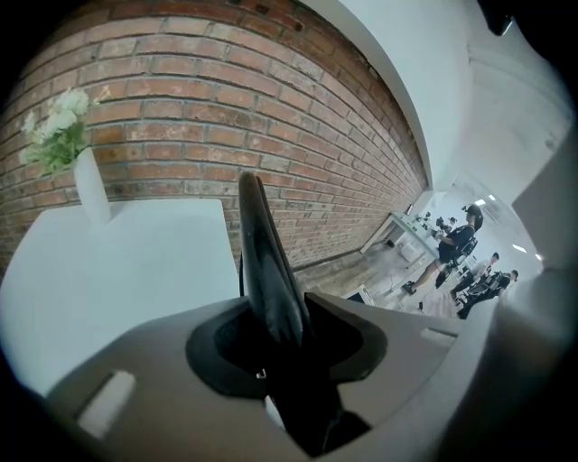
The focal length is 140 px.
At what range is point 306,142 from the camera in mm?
465

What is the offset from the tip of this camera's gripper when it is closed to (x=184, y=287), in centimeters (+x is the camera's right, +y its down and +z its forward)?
(-21.0, 6.1, 10.0)

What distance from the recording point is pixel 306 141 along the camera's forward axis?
46.2cm

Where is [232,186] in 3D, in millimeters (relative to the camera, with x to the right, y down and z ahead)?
(-207, -149, 456)

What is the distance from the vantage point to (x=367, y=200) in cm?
100.5

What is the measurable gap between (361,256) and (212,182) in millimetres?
2056

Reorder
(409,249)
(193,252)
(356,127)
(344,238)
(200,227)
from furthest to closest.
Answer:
1. (409,249)
2. (344,238)
3. (356,127)
4. (200,227)
5. (193,252)

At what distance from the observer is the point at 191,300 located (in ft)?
0.66

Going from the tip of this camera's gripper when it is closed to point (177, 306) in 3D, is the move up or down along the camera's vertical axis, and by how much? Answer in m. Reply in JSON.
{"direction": "down", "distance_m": 0.086}

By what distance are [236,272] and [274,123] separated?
0.45 meters

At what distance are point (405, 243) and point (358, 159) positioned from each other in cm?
310.7

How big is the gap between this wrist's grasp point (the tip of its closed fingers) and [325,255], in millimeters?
1354

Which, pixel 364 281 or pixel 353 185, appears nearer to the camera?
pixel 353 185

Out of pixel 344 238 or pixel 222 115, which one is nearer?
pixel 222 115

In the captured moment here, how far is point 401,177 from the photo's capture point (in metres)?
1.05

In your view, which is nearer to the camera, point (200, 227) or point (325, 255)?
point (200, 227)

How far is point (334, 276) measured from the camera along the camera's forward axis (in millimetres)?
1395

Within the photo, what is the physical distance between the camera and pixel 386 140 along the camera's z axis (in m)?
0.63

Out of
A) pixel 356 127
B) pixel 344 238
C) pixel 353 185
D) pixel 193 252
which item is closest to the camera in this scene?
pixel 193 252

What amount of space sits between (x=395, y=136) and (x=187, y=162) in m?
1.09

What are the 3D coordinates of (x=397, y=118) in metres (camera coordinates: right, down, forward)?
(0.635, -0.647, 0.545)

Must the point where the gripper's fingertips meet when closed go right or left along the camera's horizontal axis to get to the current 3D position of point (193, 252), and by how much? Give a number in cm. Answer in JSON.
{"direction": "left", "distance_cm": 23.1}

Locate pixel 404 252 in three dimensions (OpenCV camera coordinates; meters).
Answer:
(2.560, 0.551, 2.515)

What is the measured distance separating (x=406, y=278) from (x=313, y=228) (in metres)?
1.58

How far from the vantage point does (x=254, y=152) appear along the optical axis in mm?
409

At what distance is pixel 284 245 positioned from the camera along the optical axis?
885 mm

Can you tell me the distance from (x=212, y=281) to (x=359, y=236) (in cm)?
162.4
